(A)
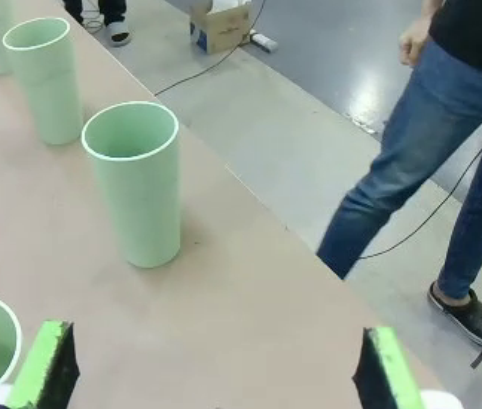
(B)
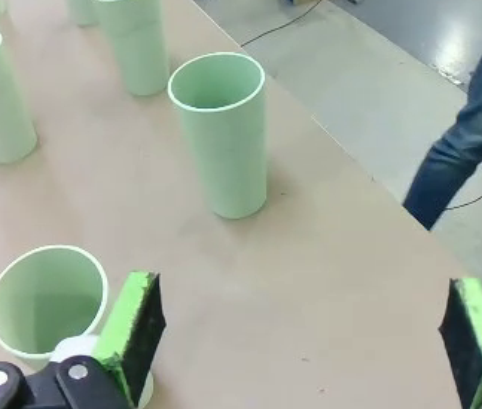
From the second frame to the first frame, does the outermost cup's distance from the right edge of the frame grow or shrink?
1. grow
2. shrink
1. grow

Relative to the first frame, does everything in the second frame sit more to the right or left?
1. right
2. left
1. right

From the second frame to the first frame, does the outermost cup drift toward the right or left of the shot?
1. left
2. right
1. left

